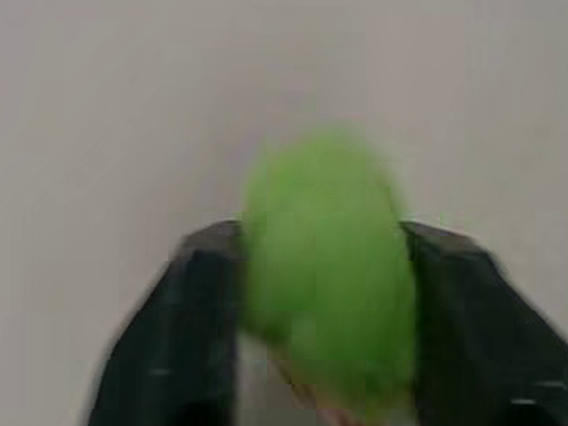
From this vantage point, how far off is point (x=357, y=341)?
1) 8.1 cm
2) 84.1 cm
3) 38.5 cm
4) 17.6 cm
1
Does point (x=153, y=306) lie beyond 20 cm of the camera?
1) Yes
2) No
2
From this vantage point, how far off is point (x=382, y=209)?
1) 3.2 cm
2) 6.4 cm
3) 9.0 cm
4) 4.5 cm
3
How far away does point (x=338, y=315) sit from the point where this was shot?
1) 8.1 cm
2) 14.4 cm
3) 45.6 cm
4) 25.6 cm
1
